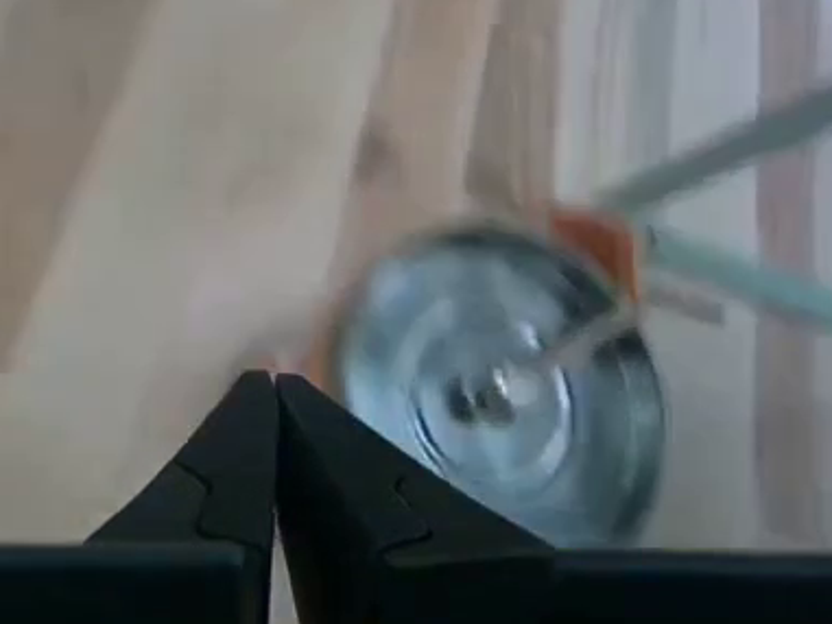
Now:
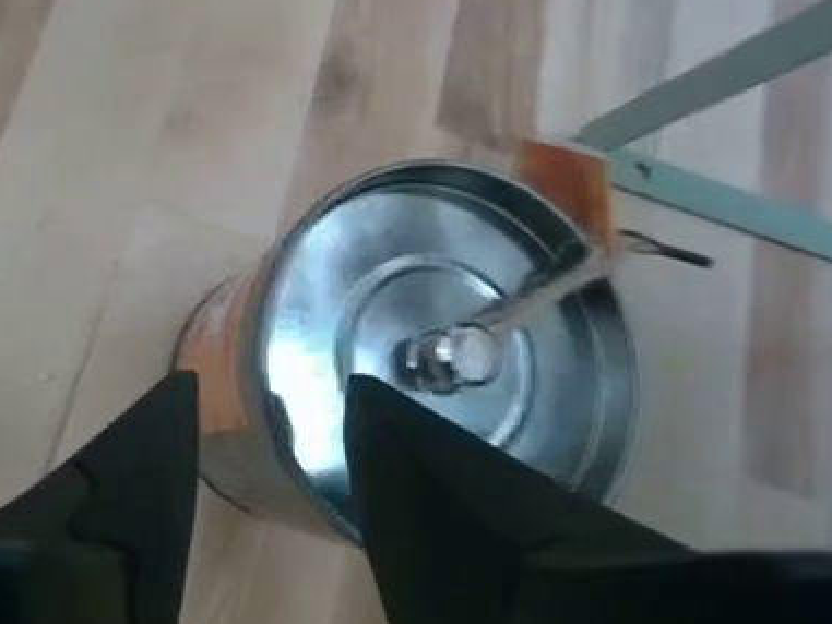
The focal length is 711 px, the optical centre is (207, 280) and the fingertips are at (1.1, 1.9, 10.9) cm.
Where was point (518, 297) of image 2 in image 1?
[556, 342]
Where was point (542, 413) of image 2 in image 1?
[583, 443]
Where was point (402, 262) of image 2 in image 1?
[456, 310]
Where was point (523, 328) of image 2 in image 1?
[562, 367]
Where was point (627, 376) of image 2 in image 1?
[658, 411]
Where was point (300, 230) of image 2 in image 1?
[372, 279]
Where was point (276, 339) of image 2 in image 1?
[352, 374]
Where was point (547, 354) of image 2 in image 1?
[584, 392]
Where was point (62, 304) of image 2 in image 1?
[128, 350]
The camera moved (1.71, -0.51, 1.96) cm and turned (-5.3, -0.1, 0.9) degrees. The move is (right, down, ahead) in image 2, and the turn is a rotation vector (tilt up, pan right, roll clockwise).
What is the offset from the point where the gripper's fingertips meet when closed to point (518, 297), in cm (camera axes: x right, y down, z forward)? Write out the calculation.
Match in image 1: (556, 342)
Lens distortion: small
With the camera's turn undone = (556, 342) rotated by (5.3, 0.1, -0.9) degrees = (557, 271)
Disparity in x = 557 - 518 = 39 px
Pixels from centre = 557 - 207 = 350 px
Depth = (focal length · move right - pixels from centre · move ahead) / disparity = (711 · 1.71 - 350 · 1.96) / 39 = (1215.81 - 686) / 39 = 529.81 / 39 = 13.6 cm
Right of the camera = (x - centre x) · depth / focal length = (518 - 207) · 13.6 / 711 = 5.9 cm
Down from the camera = (y - centre y) · depth / focal length = (297 - 280) · 13.6 / 711 = 0.3 cm
From the fingertips = (right, down, depth) - fingertips = (5.9, 0.3, 13.6) - (1.1, 1.9, 10.9) = (4.8, -1.6, 2.7) cm
If I closed now, would that point be between the fingertips? no
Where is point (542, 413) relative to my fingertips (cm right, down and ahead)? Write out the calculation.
Match in image 1: (583, 443)
Lens distortion: small
With the camera's turn undone = (583, 443) rotated by (5.3, 0.1, -0.9) degrees = (580, 369)
Disparity in y = 369 - 413 = -44 px
Pixels from centre = 369 - 280 = 89 px
Depth = (focal length · move down - pixels from centre · move ahead) / disparity = (711 · (-0.51) - 89 · 1.96) / (-44) = (-362.61 - 174.44) / (-44) = -537.05 / (-44) = 12.2 cm
Right of the camera = (x - centre x) · depth / focal length = (542 - 207) · 12.2 / 711 = 5.7 cm
Down from the camera = (y - centre y) · depth / focal length = (413 - 280) · 12.2 / 711 = 2.3 cm
From the fingertips = (right, down, depth) - fingertips = (5.7, 2.3, 12.2) - (1.1, 1.9, 10.9) = (4.6, 0.4, 1.3) cm
If I closed now, would that point be between the fingertips? maybe
